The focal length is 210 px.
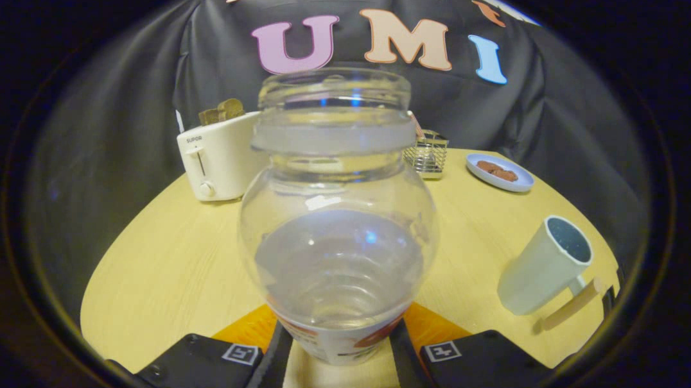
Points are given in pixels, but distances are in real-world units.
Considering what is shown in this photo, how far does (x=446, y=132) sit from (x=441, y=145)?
0.372m

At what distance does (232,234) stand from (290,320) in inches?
9.17

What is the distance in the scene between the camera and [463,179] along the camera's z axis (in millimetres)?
426

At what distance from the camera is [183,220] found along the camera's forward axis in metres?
0.279

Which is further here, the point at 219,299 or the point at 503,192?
the point at 503,192

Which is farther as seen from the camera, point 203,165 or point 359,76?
point 203,165

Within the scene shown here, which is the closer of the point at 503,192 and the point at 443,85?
the point at 503,192

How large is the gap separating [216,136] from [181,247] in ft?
0.640

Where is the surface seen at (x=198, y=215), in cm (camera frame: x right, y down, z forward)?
(-24.9, 3.5, 29.3)

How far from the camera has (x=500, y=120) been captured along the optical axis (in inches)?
25.78

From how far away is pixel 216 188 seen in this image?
31.0 centimetres

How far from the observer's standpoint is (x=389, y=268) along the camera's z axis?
6.4 centimetres

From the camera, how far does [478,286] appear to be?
0.175 meters

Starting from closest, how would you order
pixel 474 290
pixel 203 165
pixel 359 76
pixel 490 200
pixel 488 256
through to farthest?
1. pixel 359 76
2. pixel 474 290
3. pixel 488 256
4. pixel 203 165
5. pixel 490 200

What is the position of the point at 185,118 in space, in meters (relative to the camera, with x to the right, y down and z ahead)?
(-0.581, -0.344, 0.560)

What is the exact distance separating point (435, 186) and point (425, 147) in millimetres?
92

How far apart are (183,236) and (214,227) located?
0.056 m

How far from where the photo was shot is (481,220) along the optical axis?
0.288 metres

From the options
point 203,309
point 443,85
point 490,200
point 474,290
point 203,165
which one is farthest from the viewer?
point 443,85

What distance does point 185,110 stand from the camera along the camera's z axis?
21.34 inches

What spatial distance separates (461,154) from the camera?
1.946 ft

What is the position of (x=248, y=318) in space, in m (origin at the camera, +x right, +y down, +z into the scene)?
(-0.057, 0.080, 0.091)

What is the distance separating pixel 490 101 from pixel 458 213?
2.294 ft
